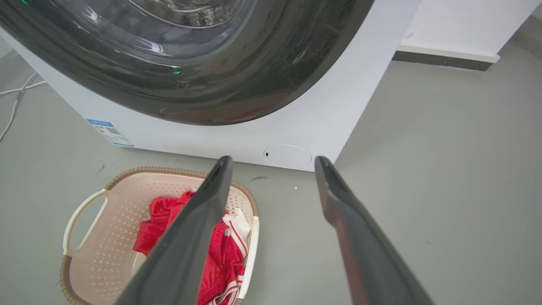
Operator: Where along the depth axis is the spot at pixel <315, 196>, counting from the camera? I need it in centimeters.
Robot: around 51.0 centimetres
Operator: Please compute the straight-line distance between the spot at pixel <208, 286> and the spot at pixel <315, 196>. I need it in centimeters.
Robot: around 29.4 centimetres
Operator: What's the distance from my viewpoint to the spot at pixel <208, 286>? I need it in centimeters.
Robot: around 34.1 centimetres
